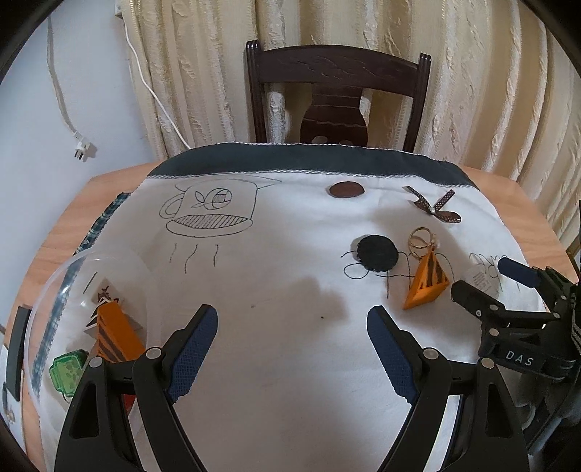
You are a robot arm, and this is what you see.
* **dark wooden chair pixel:** (x=338, y=94)
* **the orange wedge @ (x=427, y=281) depth estimate:** 6.2 inches.
